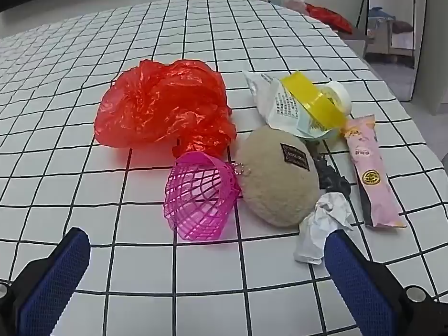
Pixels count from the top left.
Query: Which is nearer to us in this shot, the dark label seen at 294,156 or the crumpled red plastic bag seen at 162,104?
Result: the dark label
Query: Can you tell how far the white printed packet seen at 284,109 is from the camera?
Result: 227 mm
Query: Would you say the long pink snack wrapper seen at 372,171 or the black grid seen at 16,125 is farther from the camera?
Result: the black grid
